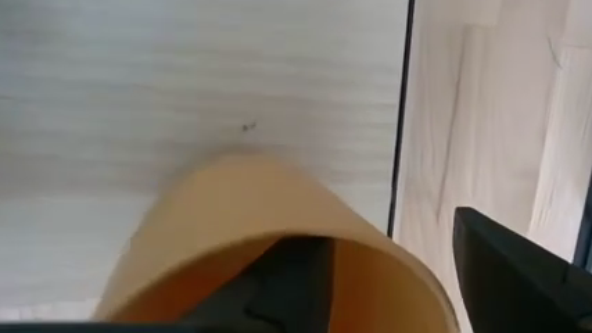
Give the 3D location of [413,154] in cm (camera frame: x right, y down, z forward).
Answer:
(6.6, -0.7, 24.4)

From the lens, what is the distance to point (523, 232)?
27.6 cm

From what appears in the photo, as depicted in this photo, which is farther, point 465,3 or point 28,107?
point 465,3

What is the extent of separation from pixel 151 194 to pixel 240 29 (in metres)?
0.070

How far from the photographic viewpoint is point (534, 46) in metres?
0.241

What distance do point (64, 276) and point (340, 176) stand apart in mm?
111

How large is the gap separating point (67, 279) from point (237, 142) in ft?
0.266

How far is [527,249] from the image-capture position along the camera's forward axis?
77mm

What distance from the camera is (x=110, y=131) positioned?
0.168m

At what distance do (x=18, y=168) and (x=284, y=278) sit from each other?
13.3 centimetres

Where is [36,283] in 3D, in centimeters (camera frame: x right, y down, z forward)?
(-9.4, 4.3, 17.9)

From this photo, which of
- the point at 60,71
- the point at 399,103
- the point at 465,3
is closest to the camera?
the point at 60,71

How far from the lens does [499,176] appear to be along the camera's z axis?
0.853 feet

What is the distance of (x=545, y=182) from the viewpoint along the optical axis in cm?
26.9

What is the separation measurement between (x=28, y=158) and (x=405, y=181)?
0.173 meters

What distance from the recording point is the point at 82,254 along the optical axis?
17.9 cm

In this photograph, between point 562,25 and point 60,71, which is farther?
point 562,25

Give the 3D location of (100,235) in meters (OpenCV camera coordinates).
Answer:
(-0.072, 0.025, 0.178)

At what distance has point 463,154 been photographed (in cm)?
25.1

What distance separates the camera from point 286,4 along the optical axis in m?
0.167

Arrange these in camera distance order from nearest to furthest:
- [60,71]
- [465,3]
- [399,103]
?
[60,71] < [399,103] < [465,3]

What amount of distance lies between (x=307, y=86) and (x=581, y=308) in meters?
0.135
